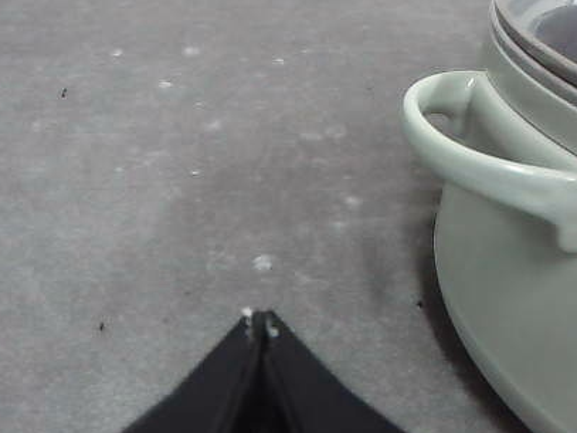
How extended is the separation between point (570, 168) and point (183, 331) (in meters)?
0.182

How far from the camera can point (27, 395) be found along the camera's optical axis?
264mm

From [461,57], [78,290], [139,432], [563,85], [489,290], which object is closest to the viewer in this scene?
[139,432]

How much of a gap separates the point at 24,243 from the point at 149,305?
89 mm

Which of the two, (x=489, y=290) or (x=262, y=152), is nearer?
(x=489, y=290)

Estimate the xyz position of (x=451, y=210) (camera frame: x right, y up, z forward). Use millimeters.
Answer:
(67, 2, 267)

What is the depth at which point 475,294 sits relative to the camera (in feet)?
0.794

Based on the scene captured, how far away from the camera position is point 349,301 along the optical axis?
312mm

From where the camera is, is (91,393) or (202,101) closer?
(91,393)

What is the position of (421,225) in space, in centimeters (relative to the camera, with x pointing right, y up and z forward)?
(7.4, -0.5, 36.2)

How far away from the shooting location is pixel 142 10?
655 mm

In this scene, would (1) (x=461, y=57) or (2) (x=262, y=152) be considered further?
(1) (x=461, y=57)

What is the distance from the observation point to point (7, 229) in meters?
0.353

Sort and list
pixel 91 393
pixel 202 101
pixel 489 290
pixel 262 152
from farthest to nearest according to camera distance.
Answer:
pixel 202 101 > pixel 262 152 > pixel 91 393 > pixel 489 290

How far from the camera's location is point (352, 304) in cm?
31.1

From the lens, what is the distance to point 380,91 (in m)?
0.500

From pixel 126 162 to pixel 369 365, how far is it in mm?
216

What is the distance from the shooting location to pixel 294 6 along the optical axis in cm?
66.2

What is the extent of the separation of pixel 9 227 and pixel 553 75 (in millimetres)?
289

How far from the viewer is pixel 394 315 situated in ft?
1.002

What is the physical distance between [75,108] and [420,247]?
0.916ft

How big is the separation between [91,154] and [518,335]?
0.299 metres

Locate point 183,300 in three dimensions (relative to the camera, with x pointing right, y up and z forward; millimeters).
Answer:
(-51, -41, 311)
